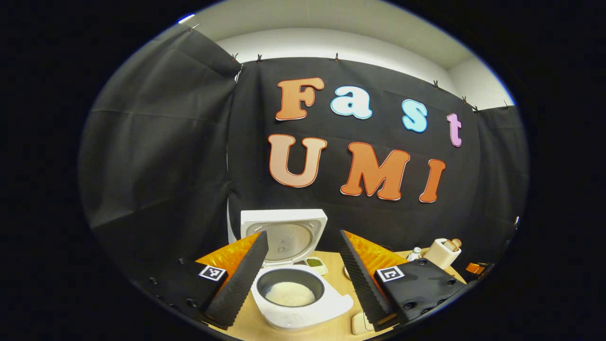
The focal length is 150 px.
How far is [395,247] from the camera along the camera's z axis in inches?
29.96

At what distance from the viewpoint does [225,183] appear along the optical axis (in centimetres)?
85.9

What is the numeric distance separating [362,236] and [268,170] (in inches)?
28.25

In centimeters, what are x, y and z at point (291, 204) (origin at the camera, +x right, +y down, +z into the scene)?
(-7.4, 21.2, 84.0)

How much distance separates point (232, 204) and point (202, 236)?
13.05 inches

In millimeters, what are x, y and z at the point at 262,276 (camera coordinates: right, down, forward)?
(-131, 366, 349)

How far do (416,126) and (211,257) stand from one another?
102.5 centimetres

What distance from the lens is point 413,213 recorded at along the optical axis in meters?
0.731

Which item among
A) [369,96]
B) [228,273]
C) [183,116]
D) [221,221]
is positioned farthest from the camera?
[221,221]

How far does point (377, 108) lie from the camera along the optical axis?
717 millimetres

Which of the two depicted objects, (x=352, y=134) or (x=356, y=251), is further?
(x=352, y=134)

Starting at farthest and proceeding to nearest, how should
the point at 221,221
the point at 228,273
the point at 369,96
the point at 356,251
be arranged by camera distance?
the point at 221,221 > the point at 369,96 > the point at 356,251 > the point at 228,273

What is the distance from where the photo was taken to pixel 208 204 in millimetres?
711

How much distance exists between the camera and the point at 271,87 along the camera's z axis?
78.3cm

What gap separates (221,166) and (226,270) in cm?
88.3

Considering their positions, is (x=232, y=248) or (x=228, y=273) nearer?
(x=228, y=273)

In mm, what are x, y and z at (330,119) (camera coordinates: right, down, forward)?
(135, -317, 756)

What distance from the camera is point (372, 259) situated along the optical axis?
0.279 feet

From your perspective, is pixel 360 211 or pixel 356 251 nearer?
pixel 356 251

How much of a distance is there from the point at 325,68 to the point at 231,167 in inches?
36.13

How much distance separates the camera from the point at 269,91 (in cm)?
78.8

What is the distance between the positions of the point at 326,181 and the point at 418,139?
623mm

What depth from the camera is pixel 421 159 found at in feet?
2.289
